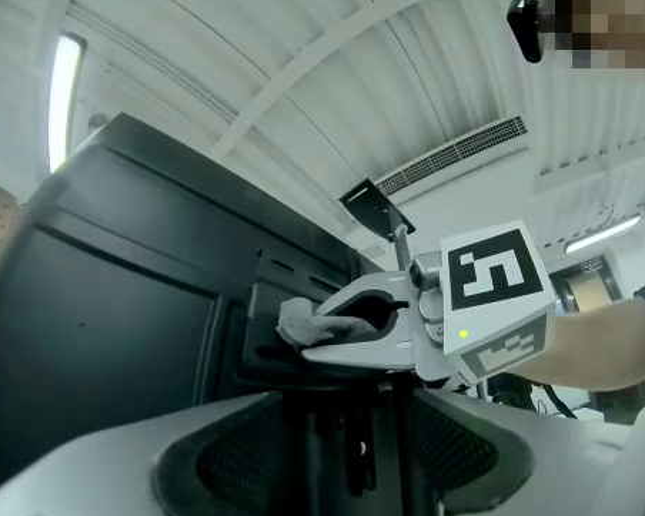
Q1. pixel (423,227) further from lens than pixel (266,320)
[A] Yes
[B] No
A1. A

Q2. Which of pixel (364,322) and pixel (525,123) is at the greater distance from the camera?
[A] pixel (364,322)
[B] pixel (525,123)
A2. B

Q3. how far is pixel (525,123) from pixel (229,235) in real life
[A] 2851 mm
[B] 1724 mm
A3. B

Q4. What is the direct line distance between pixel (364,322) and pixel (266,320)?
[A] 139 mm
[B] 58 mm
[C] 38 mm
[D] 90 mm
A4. D

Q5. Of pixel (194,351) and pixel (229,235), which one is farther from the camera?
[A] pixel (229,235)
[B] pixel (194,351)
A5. A

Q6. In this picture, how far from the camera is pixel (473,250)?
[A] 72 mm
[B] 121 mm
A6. B

